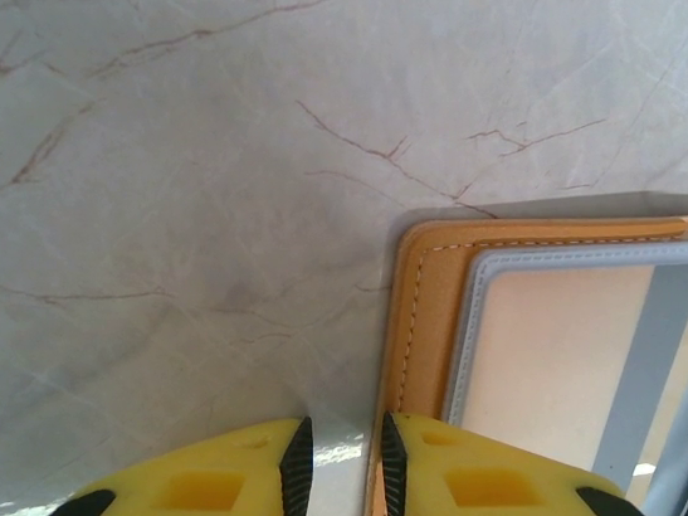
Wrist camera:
Tell me the distance from the viewpoint to point (x=340, y=254). No need to be exact.
8 centimeters
Find the distance between point (x=459, y=32) and the camera. No need to be exact.
7 centimeters
What's the distance from my viewpoint to point (x=223, y=103)? No need to be exact.
6 centimeters
What depth does the camera see point (x=576, y=208) at? No need to be exact.
9 centimeters
